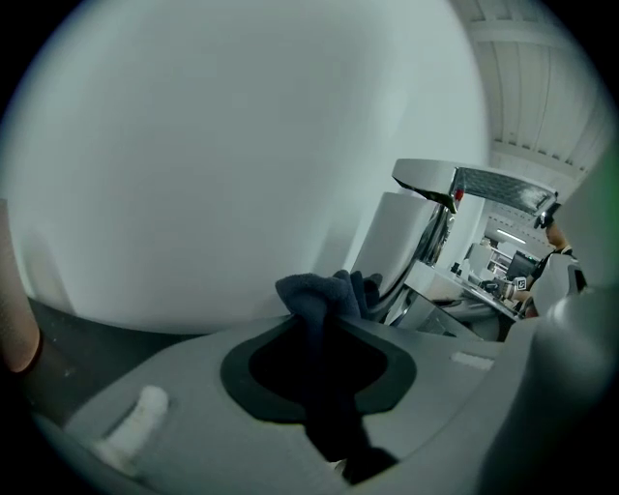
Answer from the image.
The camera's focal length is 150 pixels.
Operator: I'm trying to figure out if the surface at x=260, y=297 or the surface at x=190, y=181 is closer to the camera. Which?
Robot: The surface at x=190, y=181, by the look of it.
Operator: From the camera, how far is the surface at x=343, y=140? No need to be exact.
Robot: Its depth is about 108 mm.
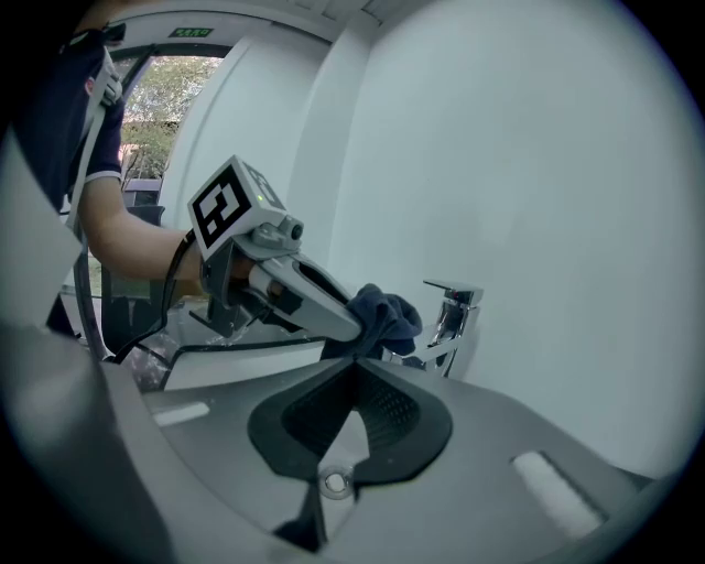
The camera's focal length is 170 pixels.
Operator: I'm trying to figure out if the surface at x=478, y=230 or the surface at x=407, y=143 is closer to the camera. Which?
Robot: The surface at x=478, y=230, by the look of it.
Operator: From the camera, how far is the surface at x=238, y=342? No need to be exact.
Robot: Its depth is about 260 mm.
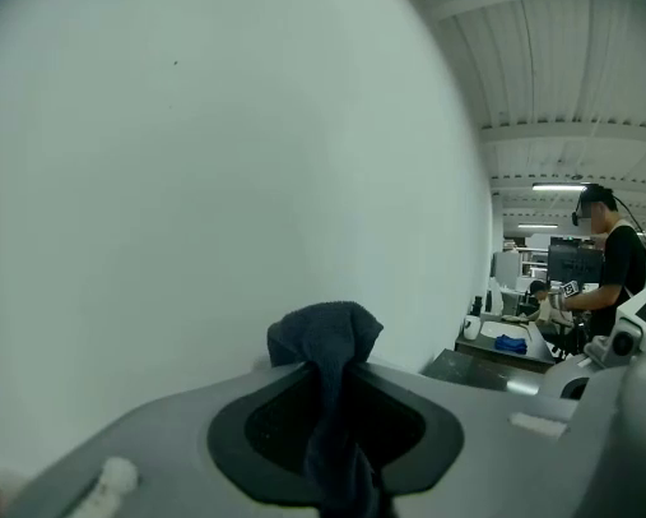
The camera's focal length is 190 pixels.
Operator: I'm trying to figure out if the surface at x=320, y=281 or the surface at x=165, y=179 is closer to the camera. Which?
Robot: The surface at x=165, y=179, by the look of it.
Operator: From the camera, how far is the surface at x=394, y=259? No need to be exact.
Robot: Its depth is about 274 mm.
